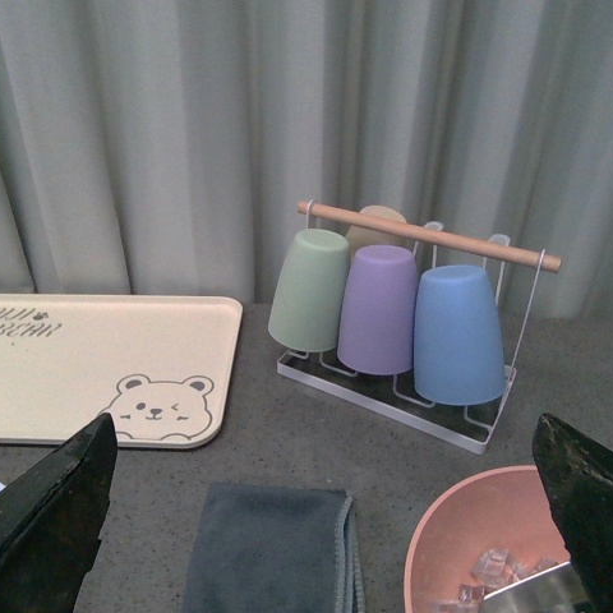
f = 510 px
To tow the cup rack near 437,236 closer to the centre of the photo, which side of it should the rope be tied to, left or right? left
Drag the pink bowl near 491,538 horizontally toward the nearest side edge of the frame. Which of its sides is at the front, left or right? right
